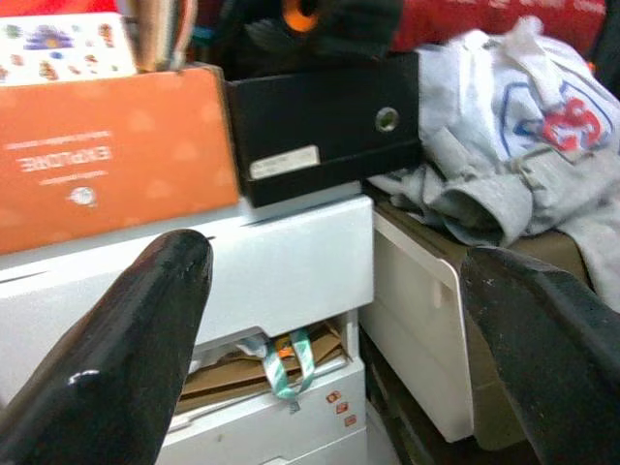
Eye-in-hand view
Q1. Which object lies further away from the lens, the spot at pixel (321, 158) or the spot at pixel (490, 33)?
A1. the spot at pixel (490, 33)

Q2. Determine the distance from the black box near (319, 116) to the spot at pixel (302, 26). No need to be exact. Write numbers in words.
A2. eight centimetres

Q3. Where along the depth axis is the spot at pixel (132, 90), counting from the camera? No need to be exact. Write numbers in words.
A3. thirty-three centimetres

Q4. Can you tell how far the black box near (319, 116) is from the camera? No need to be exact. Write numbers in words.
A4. thirty-seven centimetres

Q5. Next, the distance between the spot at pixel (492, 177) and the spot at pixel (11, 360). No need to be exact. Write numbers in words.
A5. forty-six centimetres

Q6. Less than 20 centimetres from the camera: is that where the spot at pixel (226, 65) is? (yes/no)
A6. no

